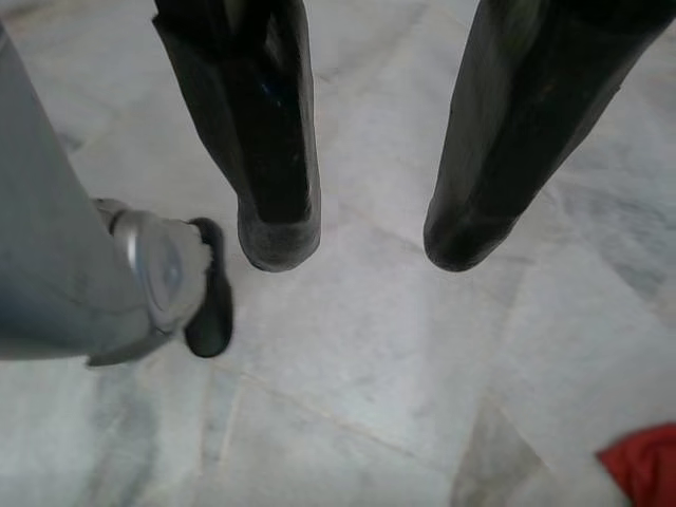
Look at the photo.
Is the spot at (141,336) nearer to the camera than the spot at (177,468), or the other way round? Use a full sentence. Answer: Comparing how far the spot at (177,468) and the spot at (141,336) are from the camera, the nearer is the spot at (141,336).
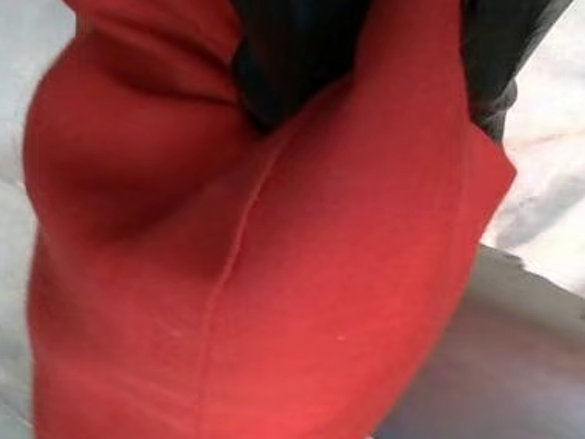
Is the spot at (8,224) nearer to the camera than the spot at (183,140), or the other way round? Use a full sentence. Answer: Comparing how far the spot at (183,140) and the spot at (8,224) are from the camera, the nearer is the spot at (183,140).
